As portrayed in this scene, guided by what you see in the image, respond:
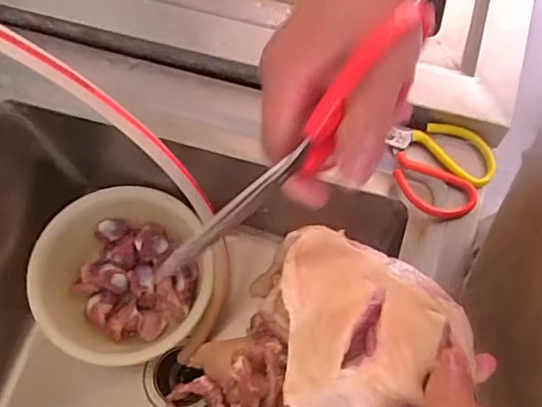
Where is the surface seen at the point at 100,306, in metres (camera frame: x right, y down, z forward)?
(-0.242, 0.149, 0.806)

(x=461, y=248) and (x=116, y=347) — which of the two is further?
(x=116, y=347)

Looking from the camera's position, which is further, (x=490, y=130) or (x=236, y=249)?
(x=236, y=249)

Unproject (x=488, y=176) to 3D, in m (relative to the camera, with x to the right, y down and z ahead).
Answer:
(0.240, -0.029, 0.590)

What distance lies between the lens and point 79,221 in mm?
827

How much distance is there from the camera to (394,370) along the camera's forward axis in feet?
0.871

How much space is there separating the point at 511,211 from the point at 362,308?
0.148 metres

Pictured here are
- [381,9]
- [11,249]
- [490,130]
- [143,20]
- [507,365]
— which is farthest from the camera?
[11,249]

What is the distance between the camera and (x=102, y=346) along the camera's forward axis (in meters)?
0.794

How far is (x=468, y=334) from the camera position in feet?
0.953

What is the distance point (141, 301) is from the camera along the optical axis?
818 mm

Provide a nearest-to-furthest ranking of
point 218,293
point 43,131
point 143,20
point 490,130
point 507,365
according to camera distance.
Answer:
1. point 507,365
2. point 490,130
3. point 143,20
4. point 43,131
5. point 218,293

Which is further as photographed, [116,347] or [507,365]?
[116,347]

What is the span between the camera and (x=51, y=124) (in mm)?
748

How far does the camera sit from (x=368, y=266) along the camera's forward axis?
29.1 cm

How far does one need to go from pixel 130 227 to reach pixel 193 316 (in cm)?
15.9

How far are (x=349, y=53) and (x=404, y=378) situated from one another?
0.164 m

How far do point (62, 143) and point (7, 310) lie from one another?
0.363m

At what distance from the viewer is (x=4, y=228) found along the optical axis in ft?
3.132

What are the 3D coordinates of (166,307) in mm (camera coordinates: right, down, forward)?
(-154, 155, 824)

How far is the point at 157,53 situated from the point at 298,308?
0.494m

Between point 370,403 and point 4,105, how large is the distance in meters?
0.596

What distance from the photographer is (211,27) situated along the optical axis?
2.237 feet
